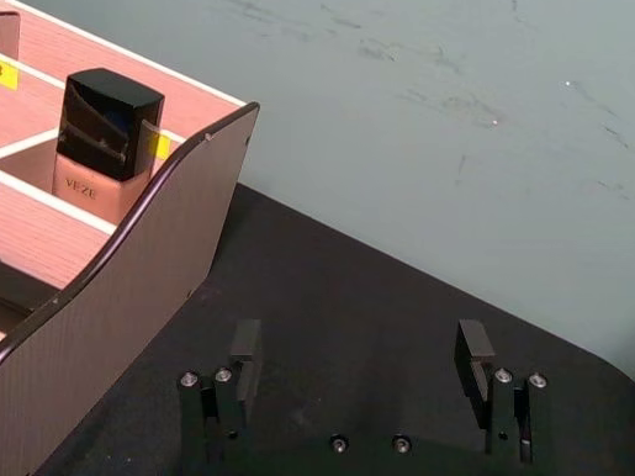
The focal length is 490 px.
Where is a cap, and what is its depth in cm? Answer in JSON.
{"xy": [111, 112], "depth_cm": 21.5}
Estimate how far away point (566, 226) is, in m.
0.430
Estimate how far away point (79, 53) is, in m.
0.303
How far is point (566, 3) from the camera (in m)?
0.368
